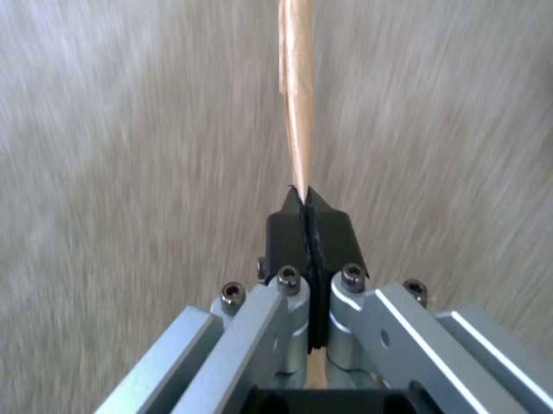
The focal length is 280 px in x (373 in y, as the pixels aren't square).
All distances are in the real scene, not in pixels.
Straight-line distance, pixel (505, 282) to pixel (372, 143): 109 millimeters.
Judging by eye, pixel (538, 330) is 161 millimeters from the camera.
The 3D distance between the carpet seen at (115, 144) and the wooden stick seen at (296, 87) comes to 175 millimeters.
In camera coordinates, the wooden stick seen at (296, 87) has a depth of 141 millimeters.
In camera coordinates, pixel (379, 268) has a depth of 182 millimeters.
